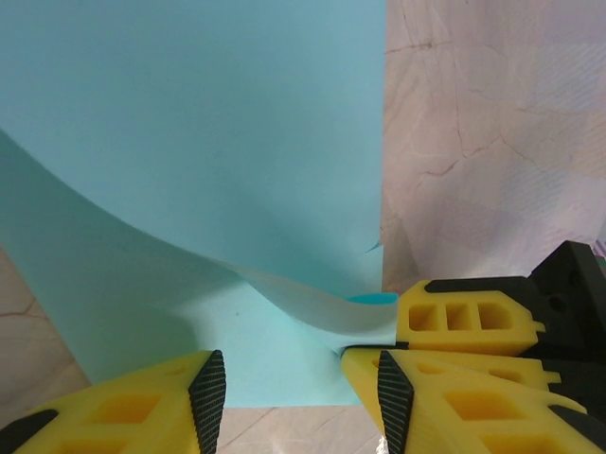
How far is the spot at (207, 375) from me, looking through this camera in inches? Reply in plain English.
3.1 in, roughly.

I need to know: is the spot at (99, 239) over 6 in from the camera? True or false?
false

Depth of the spot at (436, 200) from the viewer in inches? Reply in plain English.
Estimated at 6.2 in.

